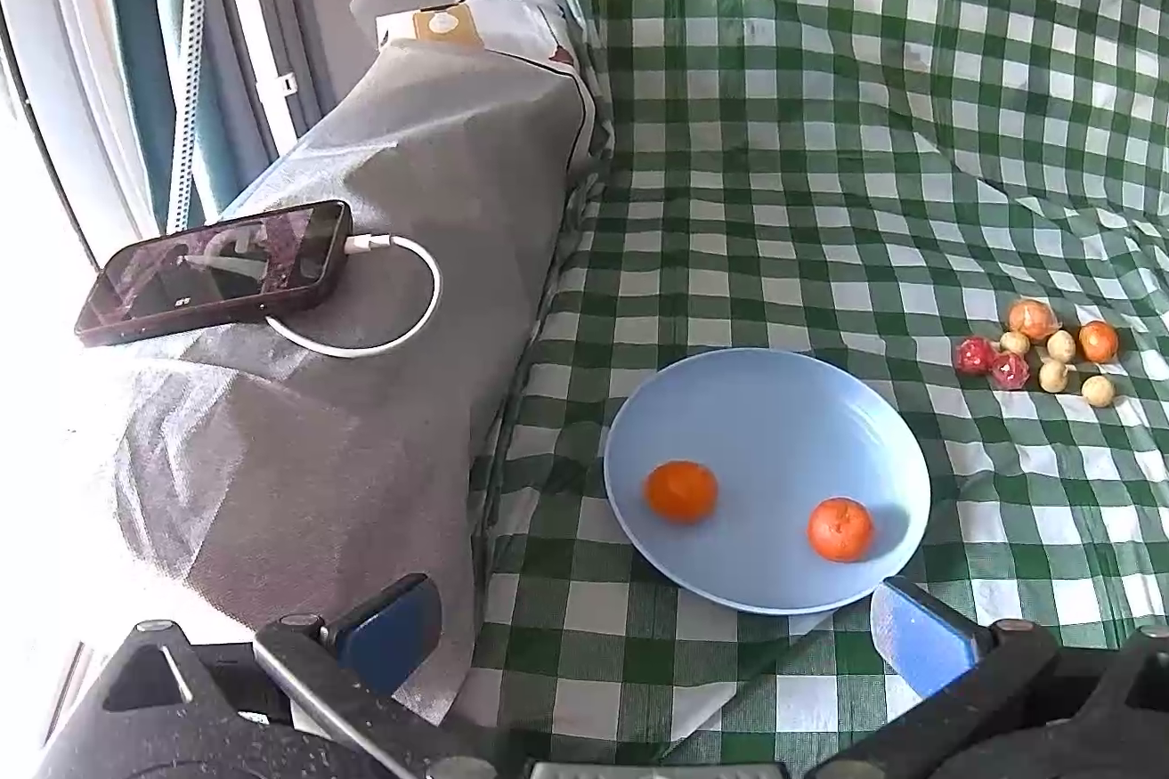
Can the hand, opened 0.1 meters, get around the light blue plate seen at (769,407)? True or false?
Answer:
False
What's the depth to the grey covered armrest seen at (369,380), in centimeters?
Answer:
About 27.2 centimeters from the camera.
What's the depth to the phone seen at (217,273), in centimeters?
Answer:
About 26.0 centimeters.
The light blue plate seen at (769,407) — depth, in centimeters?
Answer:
Close to 43.0 centimeters.
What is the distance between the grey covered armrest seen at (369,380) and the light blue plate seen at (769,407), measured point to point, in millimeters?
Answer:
Around 254 millimeters, point to point.
